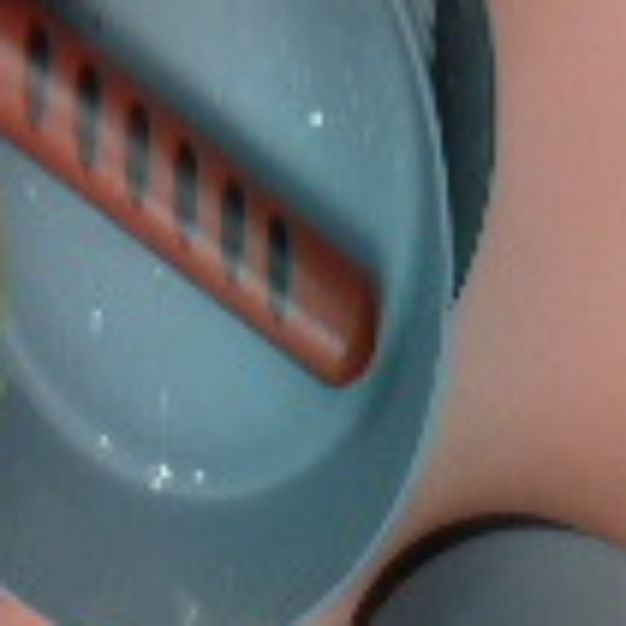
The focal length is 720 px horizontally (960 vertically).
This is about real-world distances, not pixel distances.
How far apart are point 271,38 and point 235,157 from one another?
19 millimetres

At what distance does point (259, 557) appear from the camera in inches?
6.39

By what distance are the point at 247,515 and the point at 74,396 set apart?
1.78 inches

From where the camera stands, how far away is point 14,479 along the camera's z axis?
163 mm

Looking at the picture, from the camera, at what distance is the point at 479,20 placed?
147mm

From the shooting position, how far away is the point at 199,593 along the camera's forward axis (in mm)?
162

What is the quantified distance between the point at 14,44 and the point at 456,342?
0.103 metres

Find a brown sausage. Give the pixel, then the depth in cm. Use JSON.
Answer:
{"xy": [199, 193], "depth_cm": 14.2}

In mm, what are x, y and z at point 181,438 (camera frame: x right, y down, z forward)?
(-31, 22, 172)

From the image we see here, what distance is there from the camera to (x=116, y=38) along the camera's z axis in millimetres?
147

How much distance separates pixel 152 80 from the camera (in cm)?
14.9

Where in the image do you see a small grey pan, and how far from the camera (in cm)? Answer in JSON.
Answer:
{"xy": [217, 450], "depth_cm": 17.3}

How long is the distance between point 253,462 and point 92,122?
0.069m

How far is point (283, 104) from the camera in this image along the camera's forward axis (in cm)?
15.0

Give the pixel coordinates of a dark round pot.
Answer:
(545, 611)

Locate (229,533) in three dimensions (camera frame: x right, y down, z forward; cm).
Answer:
(-1.9, 3.8, 16.8)

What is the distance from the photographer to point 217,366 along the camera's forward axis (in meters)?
0.167
